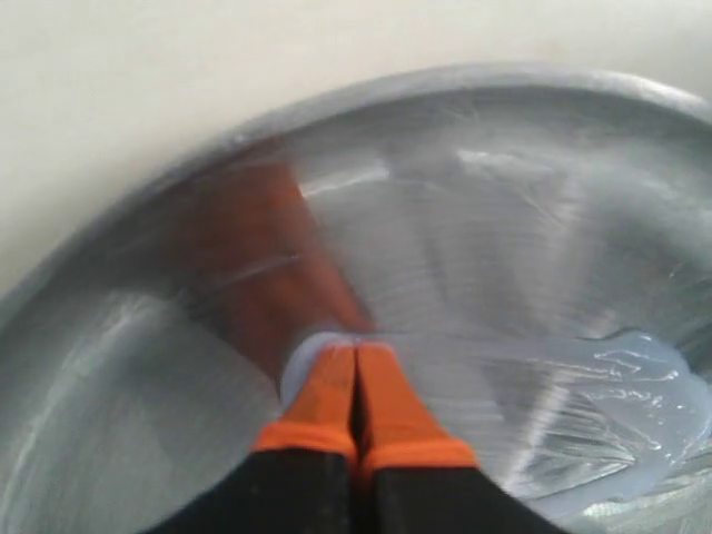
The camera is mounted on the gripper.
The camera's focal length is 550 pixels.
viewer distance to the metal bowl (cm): 12.4
